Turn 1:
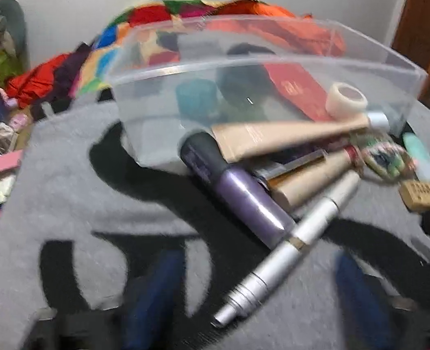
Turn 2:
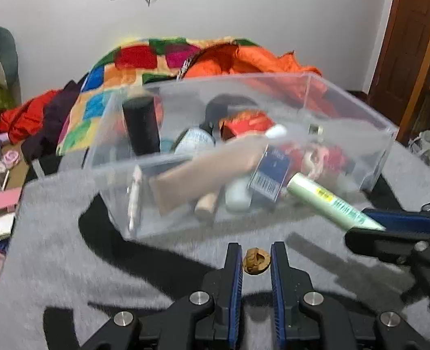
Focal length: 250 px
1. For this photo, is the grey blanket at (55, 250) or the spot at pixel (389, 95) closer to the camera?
The grey blanket at (55, 250)
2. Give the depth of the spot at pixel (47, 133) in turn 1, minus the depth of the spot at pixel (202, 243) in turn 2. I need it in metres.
0.037 m
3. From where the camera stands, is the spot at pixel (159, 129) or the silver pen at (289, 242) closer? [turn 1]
The silver pen at (289, 242)
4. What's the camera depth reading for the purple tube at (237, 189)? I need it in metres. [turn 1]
0.134 m
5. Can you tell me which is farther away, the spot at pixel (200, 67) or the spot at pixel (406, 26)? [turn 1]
The spot at pixel (406, 26)
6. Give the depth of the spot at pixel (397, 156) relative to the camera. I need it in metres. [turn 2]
0.270 m
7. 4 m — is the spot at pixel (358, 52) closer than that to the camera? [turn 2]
Yes
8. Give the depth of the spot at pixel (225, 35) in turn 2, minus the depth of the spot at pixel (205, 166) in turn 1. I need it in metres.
1.476 m
